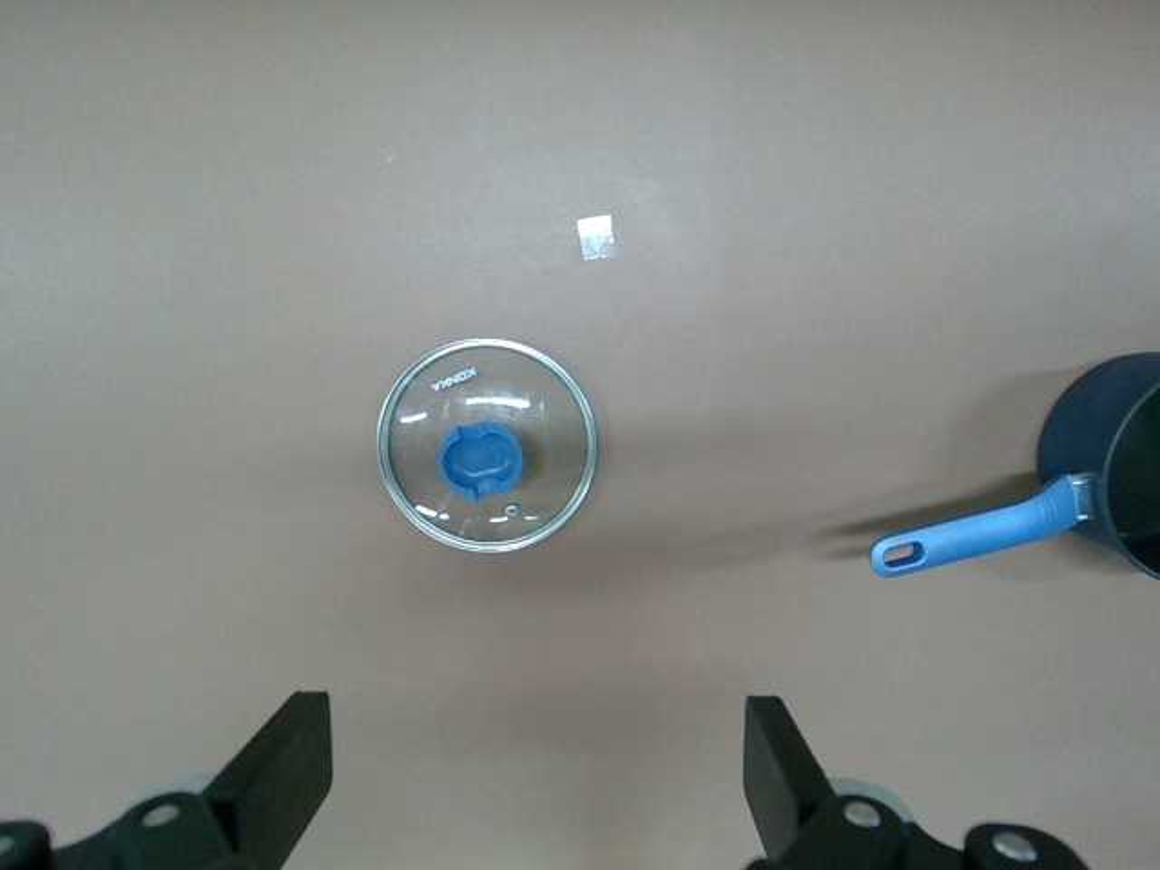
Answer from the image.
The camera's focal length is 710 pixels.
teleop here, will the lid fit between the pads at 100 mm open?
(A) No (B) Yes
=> A
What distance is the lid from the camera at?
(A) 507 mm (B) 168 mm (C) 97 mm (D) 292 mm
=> A
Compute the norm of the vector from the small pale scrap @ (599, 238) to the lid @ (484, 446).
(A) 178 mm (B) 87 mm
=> A
